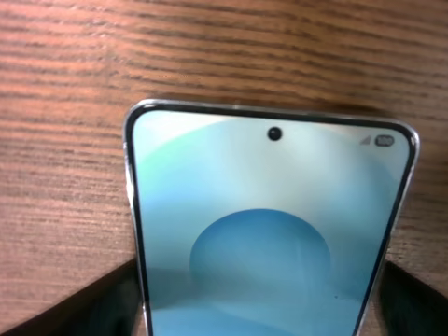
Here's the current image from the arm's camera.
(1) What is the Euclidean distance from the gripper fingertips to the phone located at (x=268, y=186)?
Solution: 3.4 cm from the fingertips.
